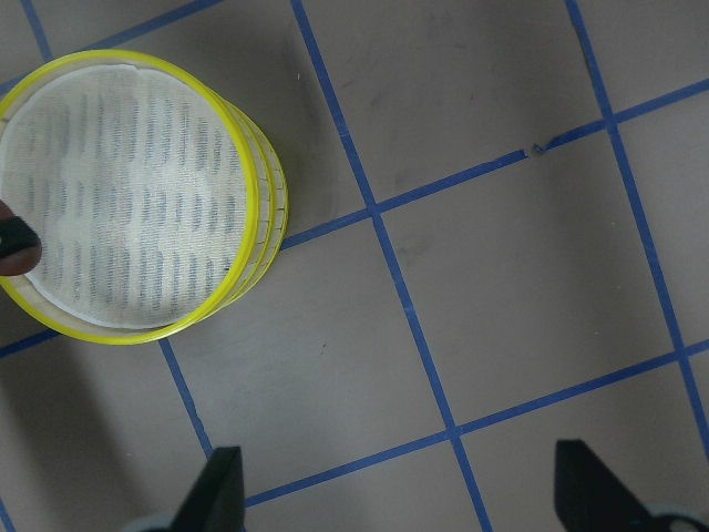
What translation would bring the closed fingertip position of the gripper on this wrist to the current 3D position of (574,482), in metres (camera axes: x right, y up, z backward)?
(0.044, 0.003, 0.028)

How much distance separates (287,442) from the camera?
20.69 inches

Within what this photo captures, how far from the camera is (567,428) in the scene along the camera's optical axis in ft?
1.69

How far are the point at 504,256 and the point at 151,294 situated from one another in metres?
0.32

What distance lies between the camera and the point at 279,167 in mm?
482

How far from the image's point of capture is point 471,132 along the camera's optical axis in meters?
0.49

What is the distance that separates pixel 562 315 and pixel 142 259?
1.280 feet

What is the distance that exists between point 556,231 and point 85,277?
424mm

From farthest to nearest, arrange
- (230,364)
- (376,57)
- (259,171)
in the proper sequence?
(230,364) > (376,57) > (259,171)

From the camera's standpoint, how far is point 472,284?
502 millimetres

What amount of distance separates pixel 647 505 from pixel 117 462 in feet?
1.80

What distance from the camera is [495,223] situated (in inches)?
19.50

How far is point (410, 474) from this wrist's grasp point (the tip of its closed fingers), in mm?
400

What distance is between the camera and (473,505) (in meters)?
0.53

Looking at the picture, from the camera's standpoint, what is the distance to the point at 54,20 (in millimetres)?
484

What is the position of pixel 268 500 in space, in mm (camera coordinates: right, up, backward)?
(-96, -248, -533)

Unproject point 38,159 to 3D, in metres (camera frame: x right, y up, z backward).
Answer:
(-0.258, 0.083, -0.407)

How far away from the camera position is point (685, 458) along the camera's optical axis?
51.6cm

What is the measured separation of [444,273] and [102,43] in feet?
1.30

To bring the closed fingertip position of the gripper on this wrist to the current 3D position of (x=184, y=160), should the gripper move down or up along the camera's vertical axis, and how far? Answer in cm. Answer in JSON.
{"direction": "up", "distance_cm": 14.2}

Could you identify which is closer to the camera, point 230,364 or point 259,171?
point 259,171

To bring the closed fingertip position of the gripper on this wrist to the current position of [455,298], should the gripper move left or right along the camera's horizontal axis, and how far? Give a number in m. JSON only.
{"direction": "right", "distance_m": 0.082}

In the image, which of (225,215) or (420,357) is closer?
(225,215)

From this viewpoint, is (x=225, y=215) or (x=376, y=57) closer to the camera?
(x=225, y=215)

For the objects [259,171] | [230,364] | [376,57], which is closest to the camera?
[259,171]

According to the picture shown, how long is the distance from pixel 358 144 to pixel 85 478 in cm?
44.7

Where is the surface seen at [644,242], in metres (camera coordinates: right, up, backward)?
(0.273, 0.020, -0.493)
